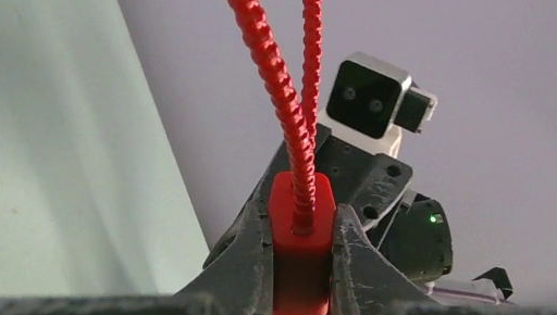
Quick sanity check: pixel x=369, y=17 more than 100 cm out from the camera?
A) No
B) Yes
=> A) No
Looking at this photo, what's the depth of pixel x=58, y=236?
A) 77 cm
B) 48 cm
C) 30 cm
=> B) 48 cm
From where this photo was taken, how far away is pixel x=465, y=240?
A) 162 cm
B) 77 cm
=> B) 77 cm
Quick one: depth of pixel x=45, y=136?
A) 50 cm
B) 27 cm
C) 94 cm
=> A) 50 cm
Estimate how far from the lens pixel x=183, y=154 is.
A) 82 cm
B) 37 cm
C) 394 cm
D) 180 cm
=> A) 82 cm
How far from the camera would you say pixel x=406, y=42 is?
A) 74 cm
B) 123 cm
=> A) 74 cm
